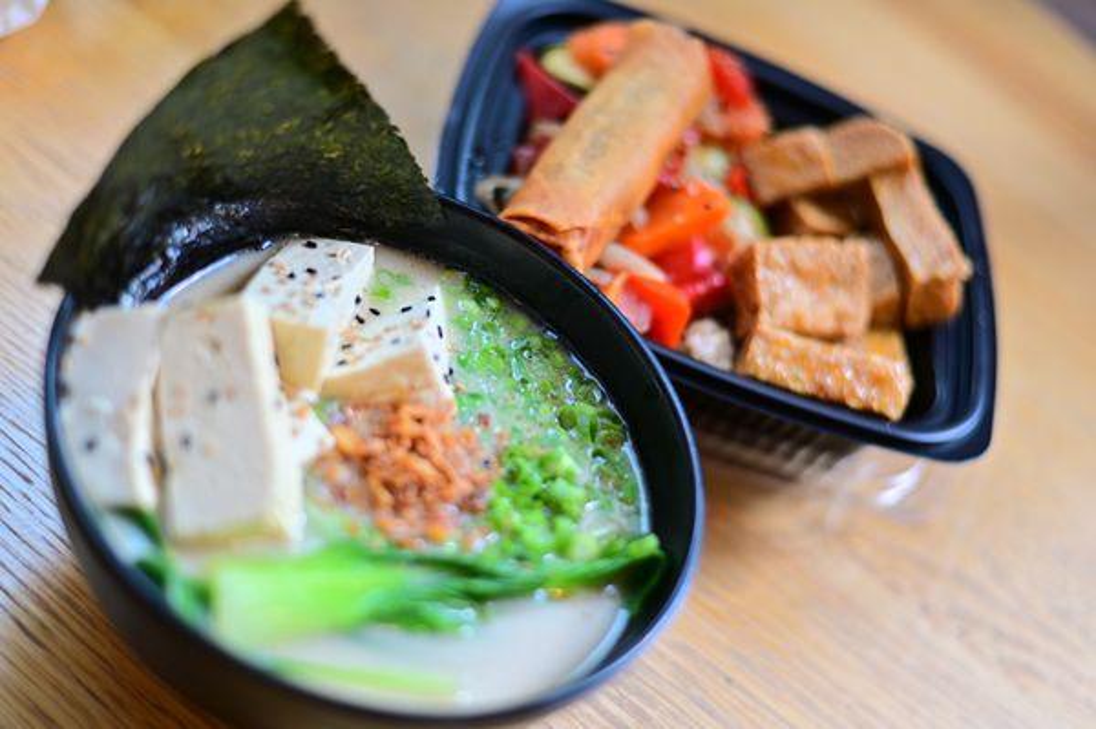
- If I drew a straight line from the fried tofu slice at [828, 371] to the green vegetable at [395, 589], how long would it be, in cm?
- 19.6 centimetres
- Estimate the physical length of the green vegetable at [395, 589] from the picture. Report lengths in cm.
- 10.7 centimetres
- Length of the fried tofu slice at [828, 371] (longest side), in cm?
- 5.4 centimetres
